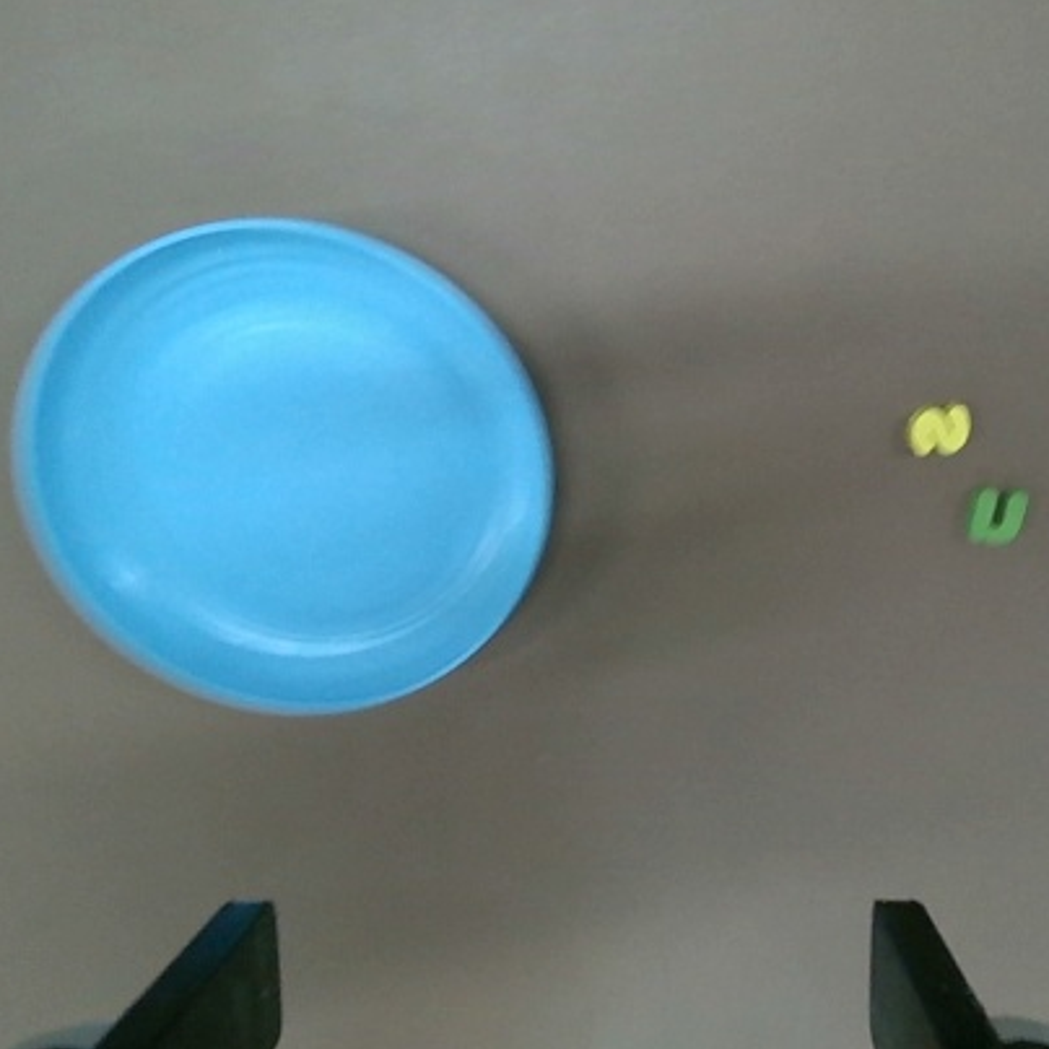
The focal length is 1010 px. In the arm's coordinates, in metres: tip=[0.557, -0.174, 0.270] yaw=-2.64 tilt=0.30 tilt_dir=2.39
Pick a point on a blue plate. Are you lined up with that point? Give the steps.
Blue plate: at (281, 463)
Where the gripper would land: (550, 466)
Offset right in the picture ~ -0.108 m
Offset up in the picture ~ 0.002 m
Picture right, in the arm's axes = (cos(yaw), sin(yaw)) = (cos(-2.64), sin(-2.64)) = (-0.877, -0.481)
Picture up, in the arm's axes = (-sin(yaw), cos(yaw)) = (0.481, -0.877)
Move = offset right * picture right + offset up * picture up = -0.108 * (-0.877, -0.481) + 0.002 * (0.481, -0.877) = (0.096, 0.050) m
Target = tip + move = (0.557, -0.174) + (0.096, 0.050) = (0.653, -0.124) m
Distance to move = sqrt(0.096**2 + 0.050**2) = 0.108 m
Lined up (within 0.02 m)? 0.108 >= 0.02, so no
